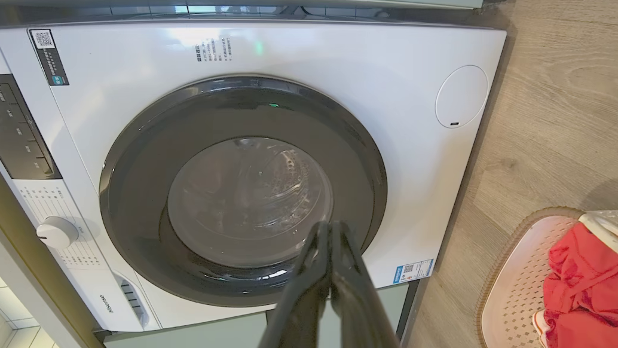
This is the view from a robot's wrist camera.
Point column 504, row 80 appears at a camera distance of 0.544 m.
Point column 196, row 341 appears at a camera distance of 0.724 m.
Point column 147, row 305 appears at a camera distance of 0.629 m.
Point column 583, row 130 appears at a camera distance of 0.408 m.
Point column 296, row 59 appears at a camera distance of 0.455 m.
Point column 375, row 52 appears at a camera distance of 0.470 m.
